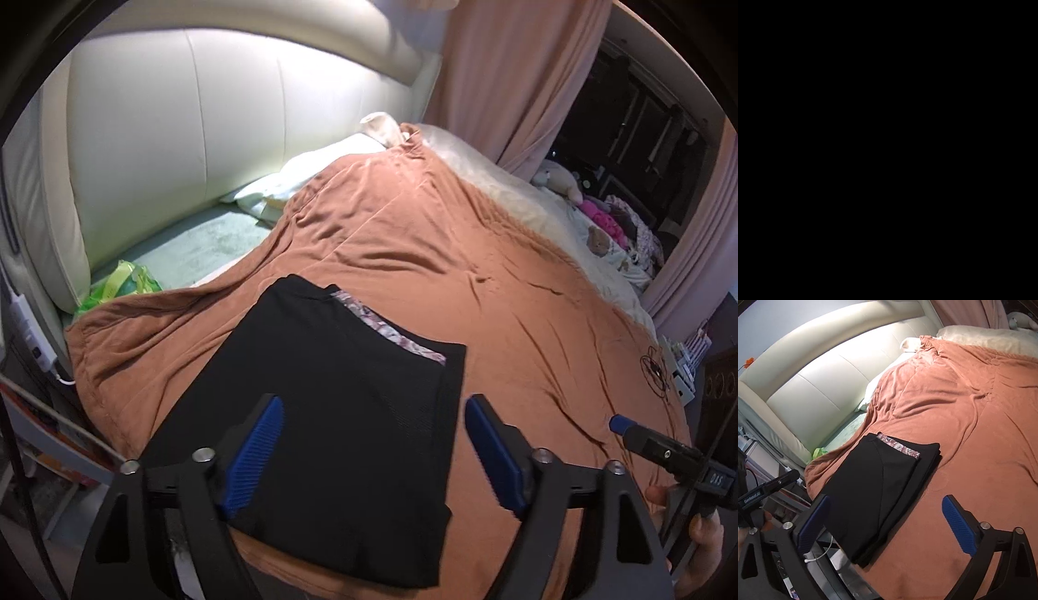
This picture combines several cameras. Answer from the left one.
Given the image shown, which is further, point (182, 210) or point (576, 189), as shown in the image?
point (576, 189)

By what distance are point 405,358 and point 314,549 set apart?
0.789ft

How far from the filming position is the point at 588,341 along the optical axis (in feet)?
2.12

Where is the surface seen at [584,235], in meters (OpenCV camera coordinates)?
(1.287, -0.498, 1.281)

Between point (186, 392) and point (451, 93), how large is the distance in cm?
165.8

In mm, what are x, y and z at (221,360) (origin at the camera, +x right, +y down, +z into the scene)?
(-155, 45, 267)

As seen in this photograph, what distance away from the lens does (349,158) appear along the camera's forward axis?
529mm

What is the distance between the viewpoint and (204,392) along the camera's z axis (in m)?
0.23

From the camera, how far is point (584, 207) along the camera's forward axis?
4.413 ft

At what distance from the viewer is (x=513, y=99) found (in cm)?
99.6

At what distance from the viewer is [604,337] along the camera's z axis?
70.7 centimetres

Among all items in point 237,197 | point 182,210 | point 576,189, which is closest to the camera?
point 182,210

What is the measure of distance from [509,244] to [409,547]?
91.7 centimetres

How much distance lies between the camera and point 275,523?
17.3 centimetres

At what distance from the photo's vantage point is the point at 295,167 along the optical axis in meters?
0.51

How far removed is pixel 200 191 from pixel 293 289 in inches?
11.34

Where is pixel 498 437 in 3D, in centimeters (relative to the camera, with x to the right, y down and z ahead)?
(4.2, 3.9, 7.9)

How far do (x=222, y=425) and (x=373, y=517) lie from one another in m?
0.16

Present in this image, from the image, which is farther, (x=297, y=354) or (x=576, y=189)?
(x=576, y=189)

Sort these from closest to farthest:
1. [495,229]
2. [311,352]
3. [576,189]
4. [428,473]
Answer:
[428,473], [311,352], [495,229], [576,189]

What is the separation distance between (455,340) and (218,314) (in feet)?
1.17

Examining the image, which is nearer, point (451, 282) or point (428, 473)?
point (428, 473)

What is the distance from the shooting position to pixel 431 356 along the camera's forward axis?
356 mm
